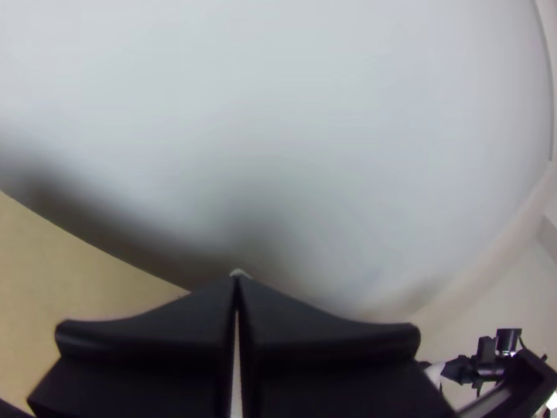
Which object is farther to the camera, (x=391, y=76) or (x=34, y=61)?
(x=391, y=76)

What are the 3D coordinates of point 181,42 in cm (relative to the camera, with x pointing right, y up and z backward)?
(-12.1, 22.8, -29.2)

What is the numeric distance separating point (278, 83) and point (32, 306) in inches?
15.54

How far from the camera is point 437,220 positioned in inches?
26.36

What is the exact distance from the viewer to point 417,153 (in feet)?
1.662

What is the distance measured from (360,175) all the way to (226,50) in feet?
1.074

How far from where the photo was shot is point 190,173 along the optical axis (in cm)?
41.2

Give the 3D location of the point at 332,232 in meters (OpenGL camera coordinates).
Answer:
(0.119, -0.051, -0.577)

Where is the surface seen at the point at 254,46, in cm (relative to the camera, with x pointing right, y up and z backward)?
(-2.6, 22.6, -32.2)

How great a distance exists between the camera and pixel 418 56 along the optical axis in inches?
15.00

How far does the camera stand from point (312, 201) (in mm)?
508

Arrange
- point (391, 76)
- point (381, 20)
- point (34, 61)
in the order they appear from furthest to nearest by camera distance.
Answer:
point (391, 76) > point (381, 20) > point (34, 61)

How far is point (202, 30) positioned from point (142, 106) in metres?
0.139

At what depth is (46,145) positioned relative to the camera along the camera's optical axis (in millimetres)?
305

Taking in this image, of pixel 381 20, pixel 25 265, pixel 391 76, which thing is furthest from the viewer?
pixel 391 76

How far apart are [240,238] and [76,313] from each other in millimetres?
378

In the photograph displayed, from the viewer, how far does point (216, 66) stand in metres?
0.325

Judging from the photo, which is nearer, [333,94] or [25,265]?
[25,265]

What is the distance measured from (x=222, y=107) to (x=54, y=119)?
0.272m

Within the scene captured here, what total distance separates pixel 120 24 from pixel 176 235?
1.265 ft

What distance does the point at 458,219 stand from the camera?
2.324 feet

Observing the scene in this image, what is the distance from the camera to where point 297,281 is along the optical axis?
2.155 ft

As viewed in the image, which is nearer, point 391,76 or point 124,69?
point 124,69
